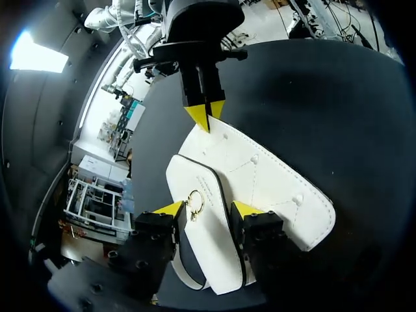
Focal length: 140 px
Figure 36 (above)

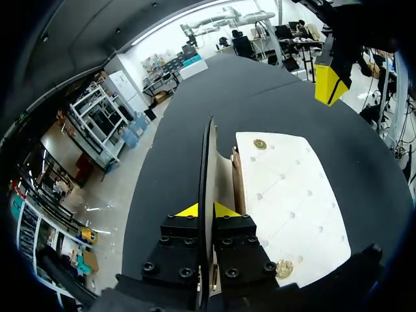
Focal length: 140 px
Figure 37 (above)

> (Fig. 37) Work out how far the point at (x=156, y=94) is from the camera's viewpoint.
Around 5.0 m.
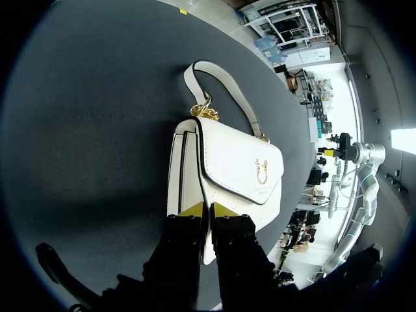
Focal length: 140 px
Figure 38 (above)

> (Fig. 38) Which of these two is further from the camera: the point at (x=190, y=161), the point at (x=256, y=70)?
Probably the point at (x=256, y=70).
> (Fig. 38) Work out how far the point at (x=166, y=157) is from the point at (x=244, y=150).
0.1 m or so.
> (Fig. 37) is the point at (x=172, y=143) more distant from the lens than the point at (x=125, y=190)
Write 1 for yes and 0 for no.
0
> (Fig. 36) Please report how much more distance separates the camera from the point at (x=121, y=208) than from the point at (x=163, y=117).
About 2.1 m.
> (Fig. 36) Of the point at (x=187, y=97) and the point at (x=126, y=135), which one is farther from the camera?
It's the point at (x=126, y=135).
